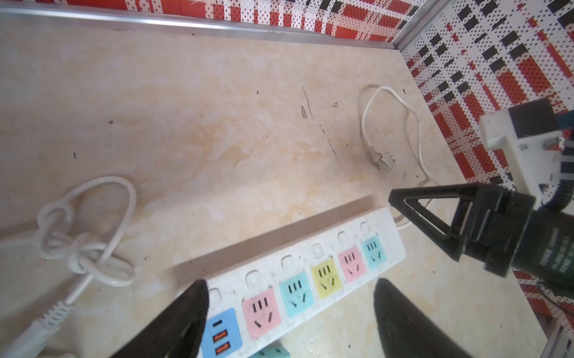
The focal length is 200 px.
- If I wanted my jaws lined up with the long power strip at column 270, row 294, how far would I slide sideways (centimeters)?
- 2.1 cm to the left.
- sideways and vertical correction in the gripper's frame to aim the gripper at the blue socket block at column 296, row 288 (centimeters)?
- 0.7 cm to the right; 11.8 cm down.
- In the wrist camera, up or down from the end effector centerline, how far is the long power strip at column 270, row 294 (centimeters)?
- 11.1 cm down.
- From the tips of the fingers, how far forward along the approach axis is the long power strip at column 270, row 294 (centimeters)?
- 7.5 cm.
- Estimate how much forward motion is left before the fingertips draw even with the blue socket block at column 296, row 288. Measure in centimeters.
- 8.5 cm.
